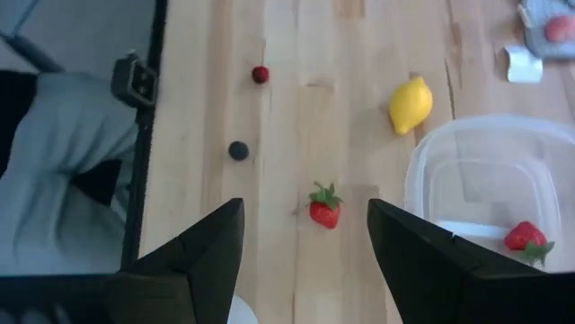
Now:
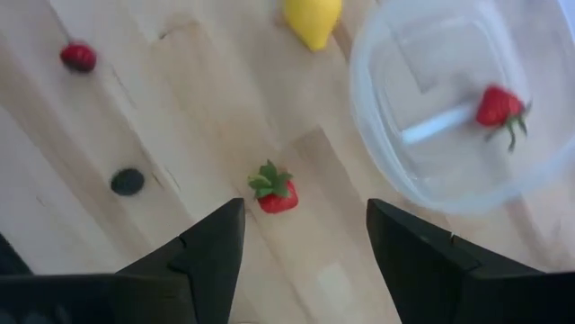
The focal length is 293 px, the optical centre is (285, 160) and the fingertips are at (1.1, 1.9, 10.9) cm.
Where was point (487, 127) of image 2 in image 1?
[512, 252]
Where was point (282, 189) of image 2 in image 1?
[332, 205]
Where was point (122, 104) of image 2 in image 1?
[264, 111]
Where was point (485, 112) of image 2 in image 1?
[512, 236]
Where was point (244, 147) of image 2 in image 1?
[320, 169]
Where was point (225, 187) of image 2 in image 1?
[292, 187]
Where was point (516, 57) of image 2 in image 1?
[557, 211]
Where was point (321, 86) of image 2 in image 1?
[390, 159]
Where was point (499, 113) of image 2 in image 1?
[523, 240]
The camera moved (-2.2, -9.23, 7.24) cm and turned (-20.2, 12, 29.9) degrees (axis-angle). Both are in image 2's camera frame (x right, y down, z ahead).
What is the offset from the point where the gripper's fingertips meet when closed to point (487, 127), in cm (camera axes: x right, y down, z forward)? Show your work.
Same point in image 1: (512, 252)
Lens distortion: small
Corrected for the turn = (512, 252) rotated by (20.2, -12, -29.9) degrees = (420, 49)
Disparity in y = 49 - 127 = -78 px
Pixels from centre = 49 - 160 = -111 px
Depth = (focal length · move down - pixels from centre · move ahead) / disparity = (293 · (-9.23) - (-111) · 7.24) / (-78) = (-2704.39 - (-803.64)) / (-78) = -1900.75 / (-78) = 24.4 cm
Right of the camera ≈ 17.1 cm
Down from the camera ≈ -2.8 cm
From the fingertips = (right, down, depth) - fingertips = (17.1, -2.8, 24.4) - (1.1, 1.9, 10.9) = (16.0, -4.7, 13.5) cm
If I closed now, would that point be between the fingertips? no
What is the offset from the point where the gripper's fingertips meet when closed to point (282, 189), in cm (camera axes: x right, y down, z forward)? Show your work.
Same point in image 1: (332, 205)
Lens distortion: small
Corrected for the turn = (332, 205) rotated by (20.2, -12, -29.9) degrees = (262, 91)
Disparity in y = 91 - 189 = -98 px
Pixels from centre = 91 - 160 = -69 px
Depth = (focal length · move down - pixels from centre · move ahead) / disparity = (293 · (-9.23) - (-69) · 7.24) / (-98) = (-2704.39 - (-499.56)) / (-98) = -2204.83 / (-98) = 22.5 cm
Right of the camera = (x - centre x) · depth / focal length = (282 - 285) · 22.5 / 293 = -0.2 cm
Down from the camera = (y - centre y) · depth / focal length = (189 - 160) · 22.5 / 293 = 2.2 cm
From the fingertips = (right, down, depth) - fingertips = (-0.2, 2.2, 22.5) - (1.1, 1.9, 10.9) = (-1.3, 0.3, 11.6) cm
If I closed now, would that point be between the fingertips? no
